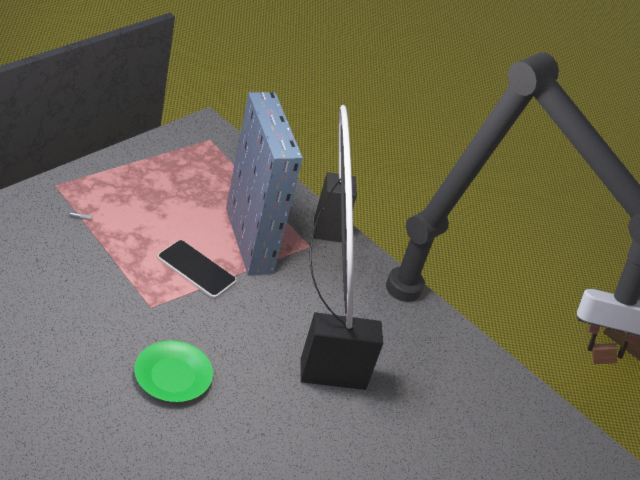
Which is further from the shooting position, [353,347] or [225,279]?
[225,279]

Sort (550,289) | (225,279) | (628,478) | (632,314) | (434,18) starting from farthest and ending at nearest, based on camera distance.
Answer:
1. (434,18)
2. (550,289)
3. (225,279)
4. (628,478)
5. (632,314)

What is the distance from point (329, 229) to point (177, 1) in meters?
2.400

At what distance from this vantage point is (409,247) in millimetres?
2173

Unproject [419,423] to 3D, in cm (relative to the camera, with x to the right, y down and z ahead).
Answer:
(18.7, 34.4, 201.2)

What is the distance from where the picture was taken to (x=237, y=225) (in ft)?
7.389

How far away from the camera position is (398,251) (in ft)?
11.743

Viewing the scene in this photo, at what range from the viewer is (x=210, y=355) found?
6.653ft

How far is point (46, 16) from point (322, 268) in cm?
235.3

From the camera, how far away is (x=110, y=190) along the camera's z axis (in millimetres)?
2301

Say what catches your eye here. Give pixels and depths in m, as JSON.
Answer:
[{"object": "box", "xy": [263, 182], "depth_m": 2.062}, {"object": "phone", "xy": [197, 268], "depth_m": 2.173}]

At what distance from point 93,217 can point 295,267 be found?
43.3 centimetres

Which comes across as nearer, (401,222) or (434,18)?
(401,222)

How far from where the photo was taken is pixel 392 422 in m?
2.001

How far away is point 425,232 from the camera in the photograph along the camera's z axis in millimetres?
2105

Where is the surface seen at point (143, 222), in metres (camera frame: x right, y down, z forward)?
(-0.370, -0.037, 2.250)

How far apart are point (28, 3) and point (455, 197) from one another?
8.845 ft

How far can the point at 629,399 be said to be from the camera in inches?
130.04
